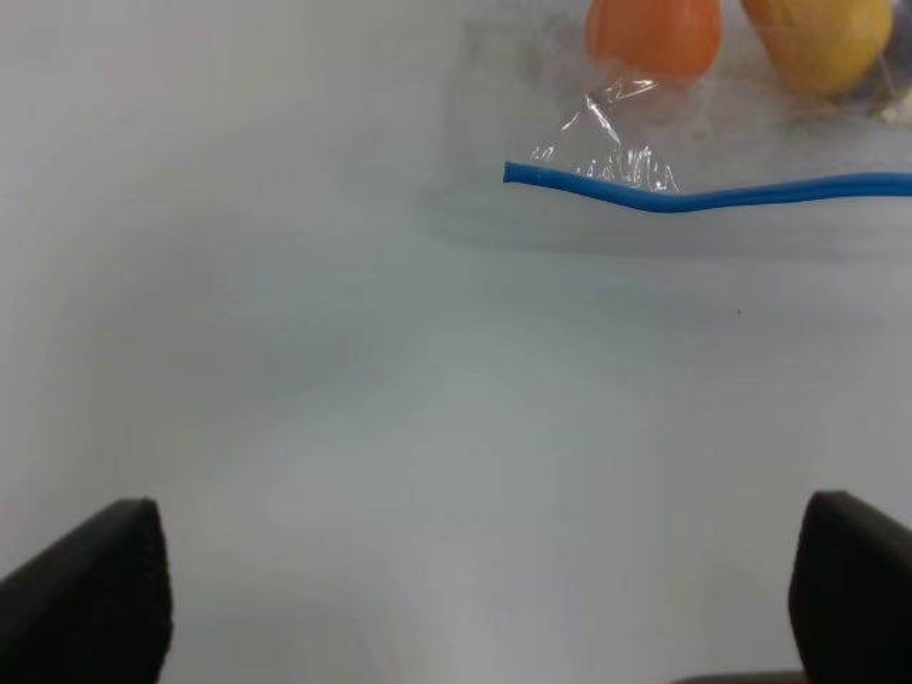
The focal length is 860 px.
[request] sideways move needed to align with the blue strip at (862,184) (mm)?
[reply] 222 right
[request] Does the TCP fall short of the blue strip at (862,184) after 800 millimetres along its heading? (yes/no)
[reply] No
